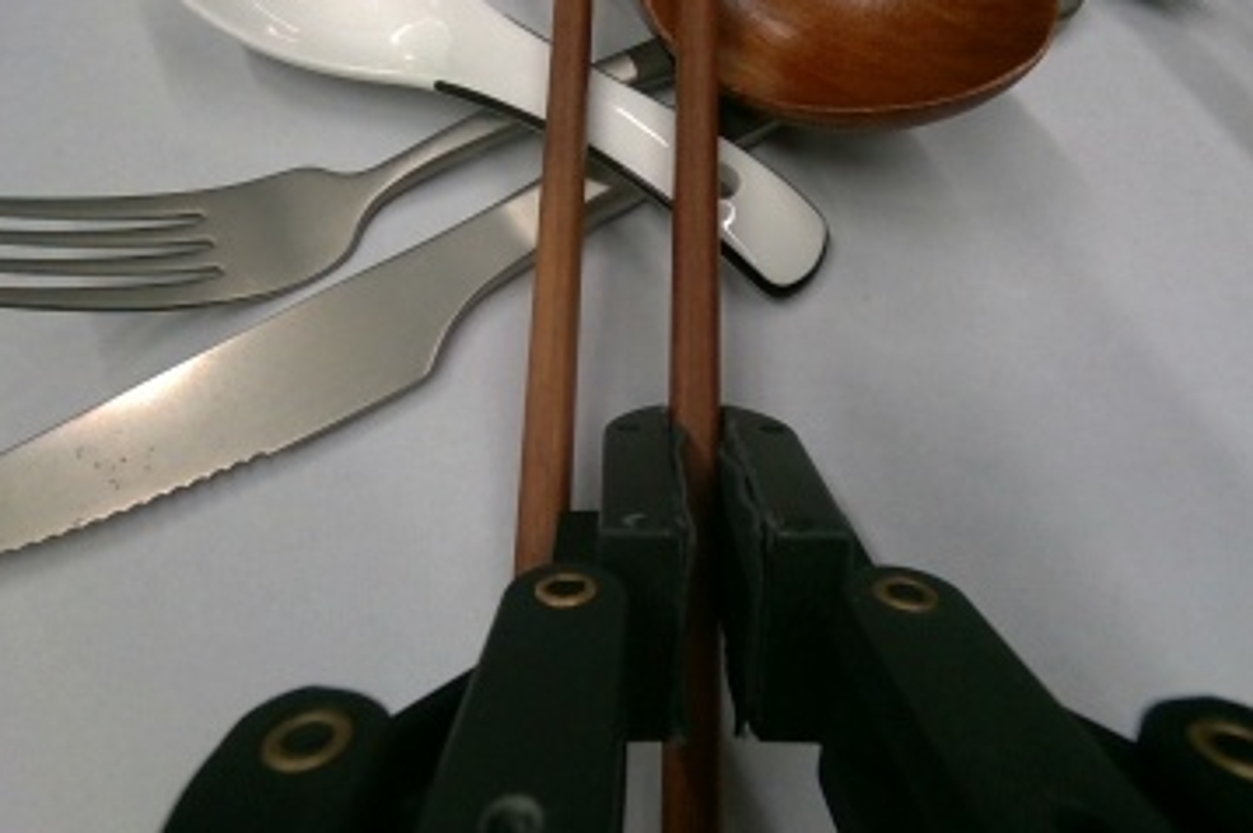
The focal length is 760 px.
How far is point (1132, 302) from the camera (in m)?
0.12
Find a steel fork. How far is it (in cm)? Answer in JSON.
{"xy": [232, 243], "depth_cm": 12.5}
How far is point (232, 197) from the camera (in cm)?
12.9
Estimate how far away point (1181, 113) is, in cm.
13.4
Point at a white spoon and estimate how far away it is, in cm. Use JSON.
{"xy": [421, 40], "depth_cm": 12.9}
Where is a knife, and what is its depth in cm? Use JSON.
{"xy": [344, 351], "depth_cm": 11.8}
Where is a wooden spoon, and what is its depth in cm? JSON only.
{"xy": [880, 61], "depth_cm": 11.5}
